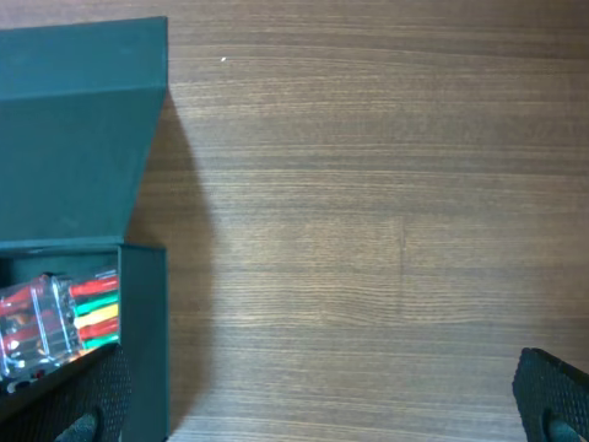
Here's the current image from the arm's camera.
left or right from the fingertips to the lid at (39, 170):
left
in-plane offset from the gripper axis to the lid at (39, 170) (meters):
left by 0.26, then down by 0.04
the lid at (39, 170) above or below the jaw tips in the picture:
above
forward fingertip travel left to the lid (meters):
0.27
